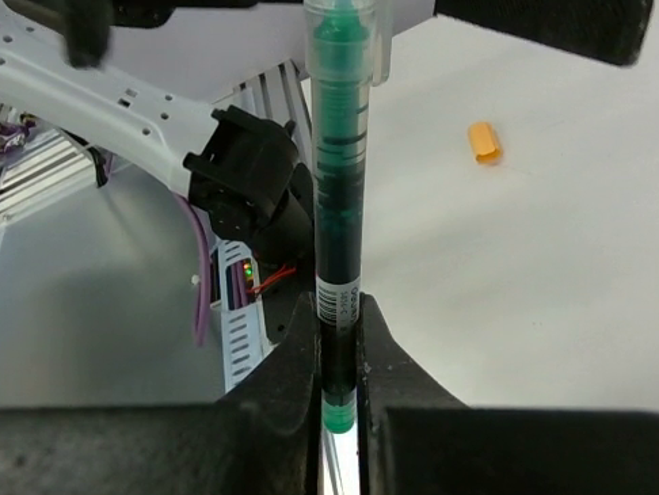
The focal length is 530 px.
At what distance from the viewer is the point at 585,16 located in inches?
4.05

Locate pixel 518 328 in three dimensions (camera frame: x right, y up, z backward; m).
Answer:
(0.139, -0.060, -0.386)

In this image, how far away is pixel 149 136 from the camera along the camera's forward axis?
1.275ft

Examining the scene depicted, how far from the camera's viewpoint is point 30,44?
1.247 ft

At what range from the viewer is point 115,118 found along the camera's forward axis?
0.385 metres

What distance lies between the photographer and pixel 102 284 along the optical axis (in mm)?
611

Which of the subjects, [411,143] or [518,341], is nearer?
[518,341]

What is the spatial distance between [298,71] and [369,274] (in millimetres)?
366

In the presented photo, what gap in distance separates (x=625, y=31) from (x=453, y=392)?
323mm

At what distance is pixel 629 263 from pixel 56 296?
59.9cm

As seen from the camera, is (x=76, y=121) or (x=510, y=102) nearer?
(x=76, y=121)

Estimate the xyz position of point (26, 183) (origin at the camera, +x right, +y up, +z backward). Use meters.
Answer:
(-0.456, 0.096, -0.807)

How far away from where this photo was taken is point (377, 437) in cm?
4.2

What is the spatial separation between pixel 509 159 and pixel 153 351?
0.382 meters

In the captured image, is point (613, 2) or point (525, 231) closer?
point (613, 2)

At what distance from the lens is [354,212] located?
0.101m

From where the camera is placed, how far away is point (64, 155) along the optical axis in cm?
80.5

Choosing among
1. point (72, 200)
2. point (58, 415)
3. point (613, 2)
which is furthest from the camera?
point (72, 200)

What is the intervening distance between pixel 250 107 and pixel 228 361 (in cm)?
34.9

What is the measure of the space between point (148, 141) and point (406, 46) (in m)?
0.363

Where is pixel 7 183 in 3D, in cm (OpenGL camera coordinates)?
(-49.9, 9.9, -83.2)

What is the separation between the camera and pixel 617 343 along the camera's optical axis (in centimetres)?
35.2

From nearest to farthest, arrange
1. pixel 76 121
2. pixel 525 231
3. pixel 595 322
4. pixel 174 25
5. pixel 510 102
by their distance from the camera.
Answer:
pixel 595 322, pixel 76 121, pixel 525 231, pixel 510 102, pixel 174 25
